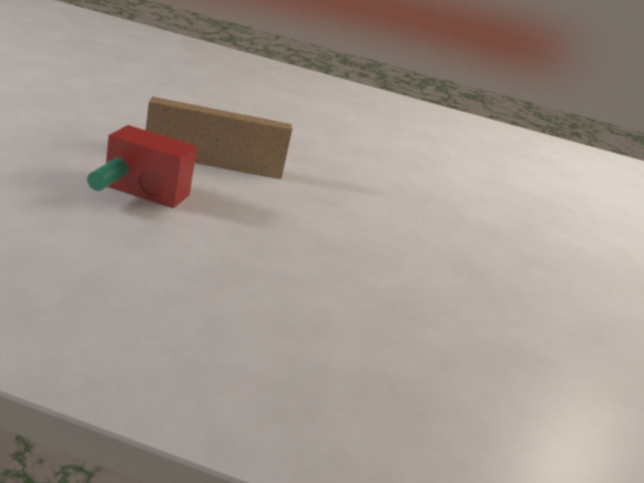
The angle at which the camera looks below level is 27 deg.
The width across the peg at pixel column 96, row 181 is 0.019 meters.
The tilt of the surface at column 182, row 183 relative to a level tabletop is 89 deg.
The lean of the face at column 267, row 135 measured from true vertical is 0 deg.
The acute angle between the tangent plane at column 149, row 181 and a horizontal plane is 90 deg.
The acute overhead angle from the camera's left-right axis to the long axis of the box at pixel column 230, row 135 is 3 deg.
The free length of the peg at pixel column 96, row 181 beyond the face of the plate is 0.044 meters.
